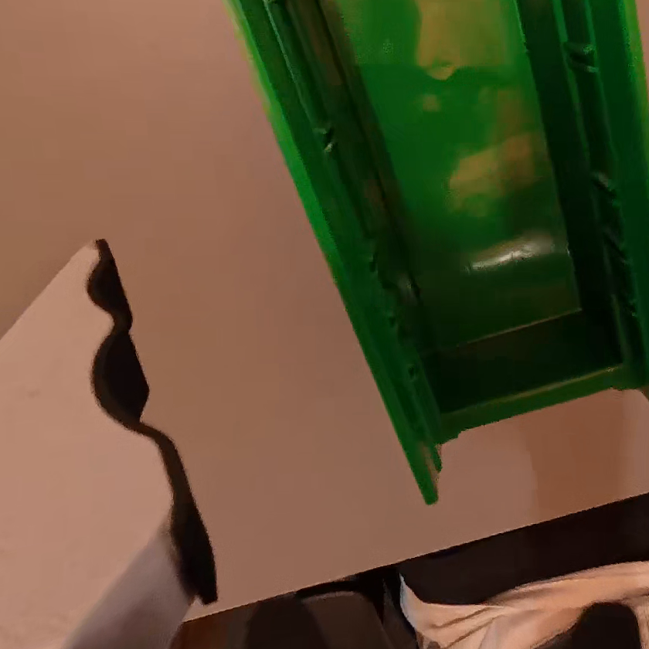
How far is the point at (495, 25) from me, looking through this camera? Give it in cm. 23.8
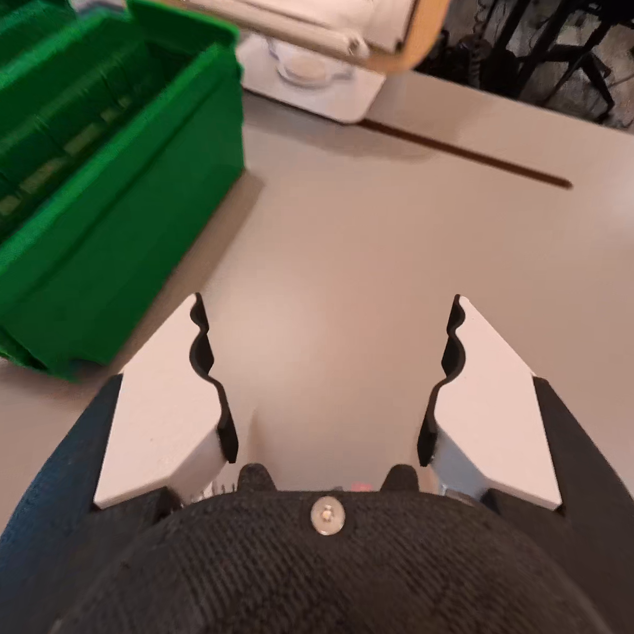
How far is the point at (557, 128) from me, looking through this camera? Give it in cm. 43.4
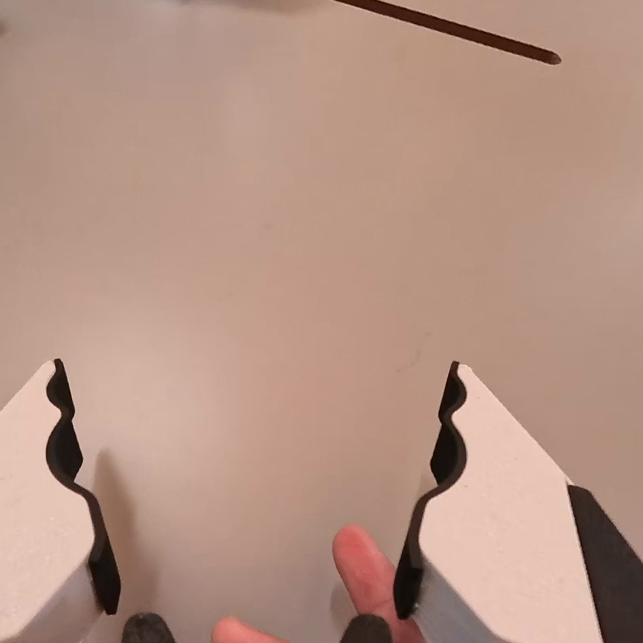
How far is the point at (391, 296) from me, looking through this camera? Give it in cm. 24.4
